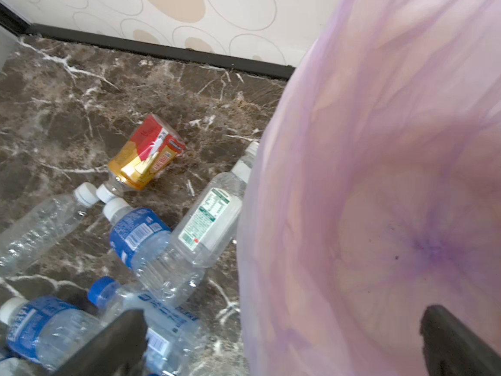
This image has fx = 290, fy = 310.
Compared to the blue cap @ x=104, y=287, does the green-and-white label lie to the left or the right in this wrist-camera image? Format: JSON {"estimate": "right"}
Would going 60 cm forward take the gripper's fingertips beyond the green-and-white label? Format: JSON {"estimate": true}
gripper goes 9 cm forward, fingertips short of the blue cap @ x=104, y=287? Format: JSON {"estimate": true}
On screen, relative to the green-and-white label, is the blue cap @ x=104, y=287 up or down? Format: JSON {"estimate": "down"}
